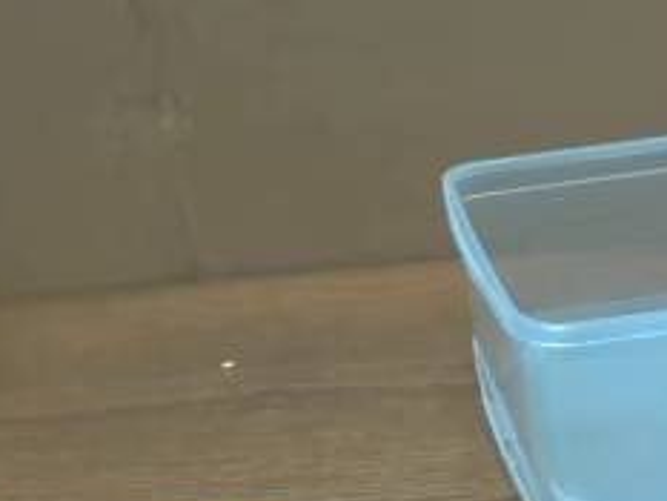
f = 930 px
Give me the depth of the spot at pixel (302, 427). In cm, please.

approx. 46.5cm

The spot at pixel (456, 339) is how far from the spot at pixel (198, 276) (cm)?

approx. 21.0cm

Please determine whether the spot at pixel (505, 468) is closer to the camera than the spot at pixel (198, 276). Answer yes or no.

yes

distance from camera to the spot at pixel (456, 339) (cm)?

approx. 52.5cm

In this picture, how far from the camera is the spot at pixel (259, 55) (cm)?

approx. 58.4cm

